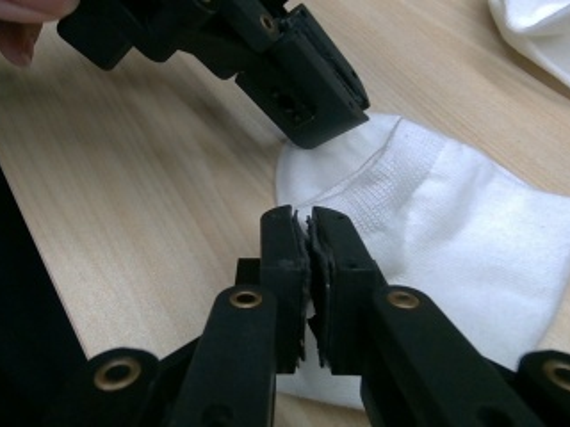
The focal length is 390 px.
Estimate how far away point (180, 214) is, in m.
0.137
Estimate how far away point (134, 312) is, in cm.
12.2
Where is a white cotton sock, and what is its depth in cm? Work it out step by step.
Position in the image: (474, 239)
Edge pixels: (279, 158), (561, 291)
Size in pixels = sqrt((561 - 279)^2 + (291 - 158)^2) = 312 px
Physical size: about 10.1 cm
Distance from the camera = focal length * physical size / size in pixels = 390 * 10.1 / 312 = 12.6 cm
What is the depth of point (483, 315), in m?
0.116
